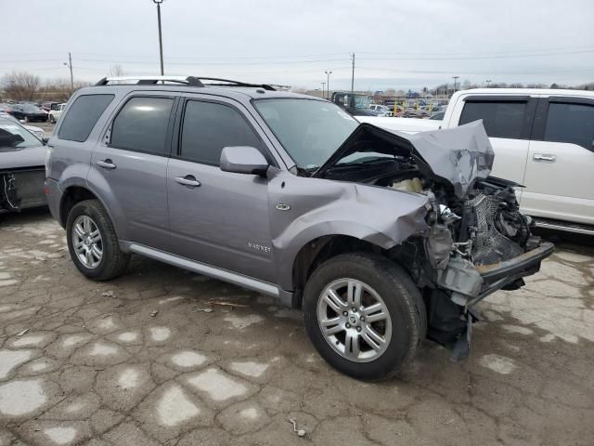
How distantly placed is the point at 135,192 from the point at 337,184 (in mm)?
1968

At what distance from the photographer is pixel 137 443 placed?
249 centimetres

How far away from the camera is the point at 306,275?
3.40 m

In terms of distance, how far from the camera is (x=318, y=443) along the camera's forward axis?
252cm

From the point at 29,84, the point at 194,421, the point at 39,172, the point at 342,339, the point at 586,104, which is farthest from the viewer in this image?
the point at 29,84

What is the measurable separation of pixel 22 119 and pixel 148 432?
41.5m

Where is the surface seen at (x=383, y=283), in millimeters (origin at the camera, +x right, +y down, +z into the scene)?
(512, 359, 2814)

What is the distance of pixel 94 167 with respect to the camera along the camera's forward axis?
4.41 m

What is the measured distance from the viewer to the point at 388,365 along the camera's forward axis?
2896 mm

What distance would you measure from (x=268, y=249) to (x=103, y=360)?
1360mm

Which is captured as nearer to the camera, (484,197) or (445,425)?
(445,425)

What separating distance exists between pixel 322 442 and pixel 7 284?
366cm

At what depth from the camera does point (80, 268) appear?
476 cm

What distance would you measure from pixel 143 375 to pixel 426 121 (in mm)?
6364

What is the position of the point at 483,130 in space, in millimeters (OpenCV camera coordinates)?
(1575, -782, 4039)

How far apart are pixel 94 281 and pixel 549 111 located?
5.55 metres

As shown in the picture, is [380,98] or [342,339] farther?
[380,98]

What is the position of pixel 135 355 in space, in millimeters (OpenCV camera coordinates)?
(-1128, 926, 3342)

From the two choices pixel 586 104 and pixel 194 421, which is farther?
pixel 586 104

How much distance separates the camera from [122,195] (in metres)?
4.23

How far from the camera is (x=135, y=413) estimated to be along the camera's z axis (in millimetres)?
2730

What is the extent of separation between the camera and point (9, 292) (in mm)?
4445

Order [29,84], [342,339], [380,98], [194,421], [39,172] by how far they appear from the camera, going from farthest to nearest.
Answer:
[29,84] → [380,98] → [39,172] → [342,339] → [194,421]
